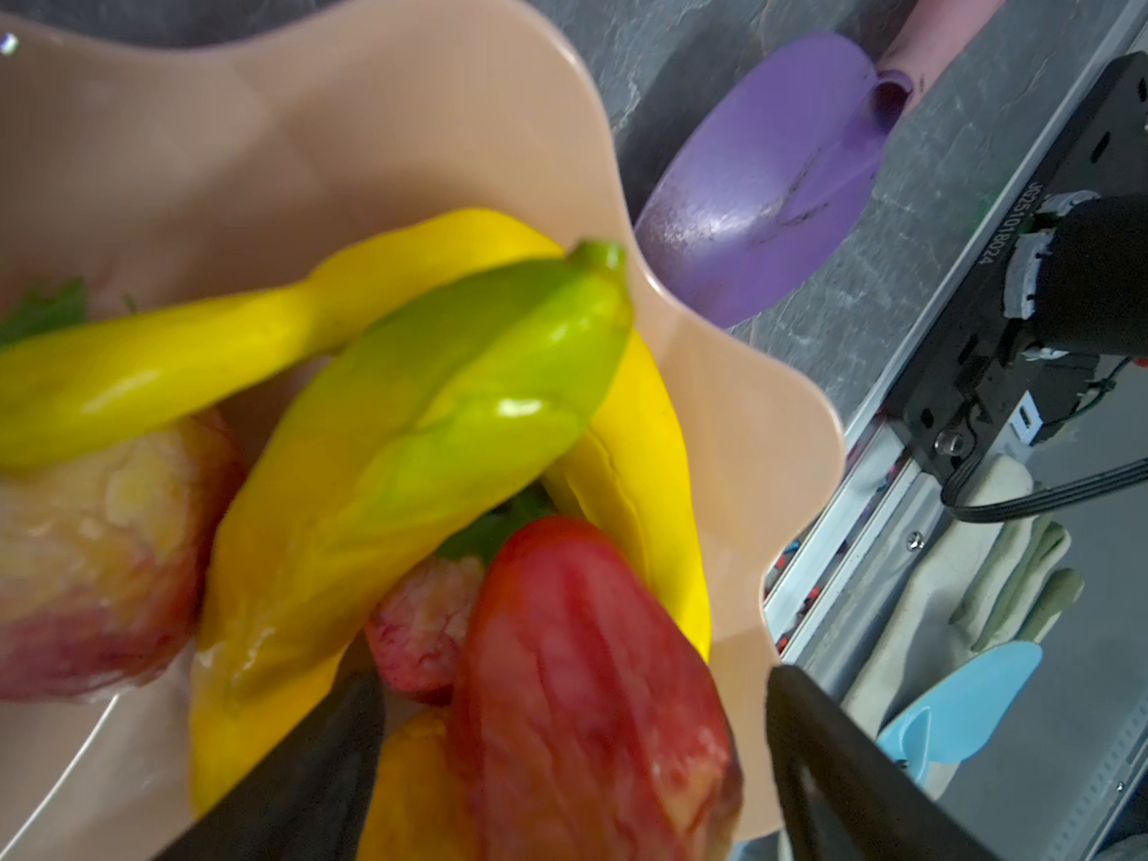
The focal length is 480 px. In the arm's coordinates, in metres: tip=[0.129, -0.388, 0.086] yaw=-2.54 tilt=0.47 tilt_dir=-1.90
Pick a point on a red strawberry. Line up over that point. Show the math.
Red strawberry: at (584, 595)
Spot straight below the gripper: (560, 698)
Gap right in the picture ~ 0.001 m
Gap up in the picture ~ 0.025 m
Picture right, in the arm's axes = (cos(yaw), sin(yaw)) = (cos(-2.54), sin(-2.54)) = (-0.824, -0.566)
Picture up, in the arm's axes = (-sin(yaw), cos(yaw)) = (0.566, -0.824)
Move = gap right * picture right + gap up * picture up = 0.001 * (-0.824, -0.566) + 0.025 * (0.566, -0.824) = (0.013, -0.021) m
Target = tip + move = (0.129, -0.388) + (0.013, -0.021) = (0.142, -0.409) m
Length of the move = sqrt(0.013**2 + (-0.021)**2) = 0.025 m
Lined up before the move (within 0.02 m)? 0.025 >= 0.02, so no
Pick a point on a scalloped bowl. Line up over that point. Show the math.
Scalloped bowl: at (240, 151)
Spot straight below the gripper: (560, 698)
Gap right in the picture ~ -0.048 m
Gap up in the picture ~ 0.093 m
Picture right, in the arm's axes = (cos(yaw), sin(yaw)) = (cos(-2.54), sin(-2.54)) = (-0.824, -0.566)
Picture up, in the arm's axes = (-sin(yaw), cos(yaw)) = (0.566, -0.824)
Move = gap right * picture right + gap up * picture up = -0.048 * (-0.824, -0.566) + 0.093 * (0.566, -0.824) = (0.092, -0.049) m
Target = tip + move = (0.129, -0.388) + (0.092, -0.049) = (0.221, -0.437) m
Length of the move = sqrt(0.092**2 + (-0.049)**2) = 0.104 m
Lined up before the move (within 0.02 m)? 0.104 >= 0.02, so no
